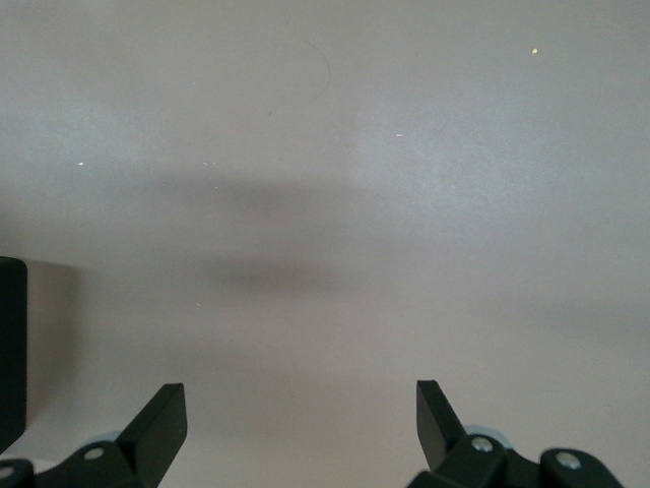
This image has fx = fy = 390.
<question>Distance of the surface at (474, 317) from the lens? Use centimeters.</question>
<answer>41.6cm</answer>
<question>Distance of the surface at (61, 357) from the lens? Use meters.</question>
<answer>0.460m</answer>
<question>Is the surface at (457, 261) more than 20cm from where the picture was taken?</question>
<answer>Yes</answer>
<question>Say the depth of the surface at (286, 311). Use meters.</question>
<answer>0.430m</answer>
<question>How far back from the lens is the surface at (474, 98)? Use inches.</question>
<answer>15.0in</answer>
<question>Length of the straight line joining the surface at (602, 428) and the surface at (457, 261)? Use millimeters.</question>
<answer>246mm</answer>
